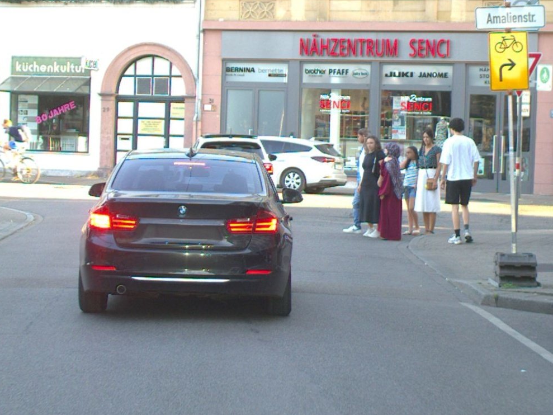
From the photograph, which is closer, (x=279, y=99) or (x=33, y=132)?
(x=33, y=132)

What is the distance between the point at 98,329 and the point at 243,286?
121cm

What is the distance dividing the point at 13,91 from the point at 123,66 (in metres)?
3.73

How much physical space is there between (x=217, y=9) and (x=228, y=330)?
40.9m

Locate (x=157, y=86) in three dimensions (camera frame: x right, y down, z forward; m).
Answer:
(-3.50, -3.53, 56.45)

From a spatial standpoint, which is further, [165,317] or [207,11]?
[207,11]

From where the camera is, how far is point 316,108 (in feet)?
179

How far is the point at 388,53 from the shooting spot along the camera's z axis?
5342cm

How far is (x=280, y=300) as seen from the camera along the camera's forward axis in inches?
607

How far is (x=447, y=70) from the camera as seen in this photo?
53101mm

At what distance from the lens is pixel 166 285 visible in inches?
601

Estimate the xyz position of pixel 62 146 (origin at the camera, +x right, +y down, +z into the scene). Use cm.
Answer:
(-658, -186, 5895)

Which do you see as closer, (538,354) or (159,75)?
(538,354)

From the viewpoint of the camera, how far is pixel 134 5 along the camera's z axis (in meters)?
56.5

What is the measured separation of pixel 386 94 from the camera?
2105 inches

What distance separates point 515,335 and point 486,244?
12218 millimetres

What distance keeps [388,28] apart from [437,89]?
14.7 feet

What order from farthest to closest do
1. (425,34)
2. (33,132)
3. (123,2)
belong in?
(123,2), (425,34), (33,132)

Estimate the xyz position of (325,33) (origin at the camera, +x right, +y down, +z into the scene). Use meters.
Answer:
(1.37, -4.88, 54.15)

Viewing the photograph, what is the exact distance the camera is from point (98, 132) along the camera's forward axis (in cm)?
5912

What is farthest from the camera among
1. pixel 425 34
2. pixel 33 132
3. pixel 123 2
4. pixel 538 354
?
pixel 123 2

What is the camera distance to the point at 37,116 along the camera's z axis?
5796 centimetres

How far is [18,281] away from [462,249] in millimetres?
9224
